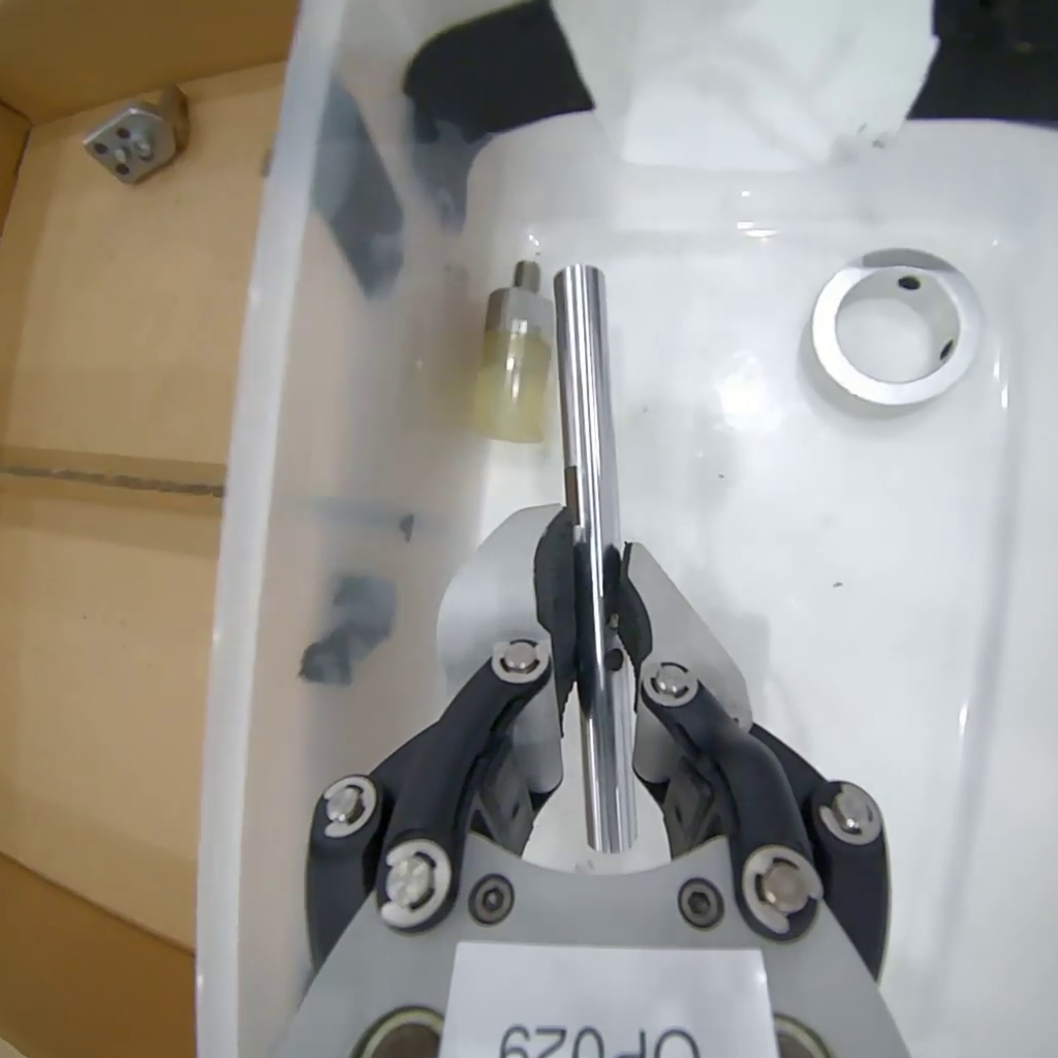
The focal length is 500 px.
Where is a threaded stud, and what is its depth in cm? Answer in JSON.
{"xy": [514, 373], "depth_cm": 17.3}
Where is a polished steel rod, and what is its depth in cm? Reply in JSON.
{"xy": [584, 413], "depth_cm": 12.4}
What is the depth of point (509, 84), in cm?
12.6
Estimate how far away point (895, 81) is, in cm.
15.9
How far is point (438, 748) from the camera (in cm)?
7.6
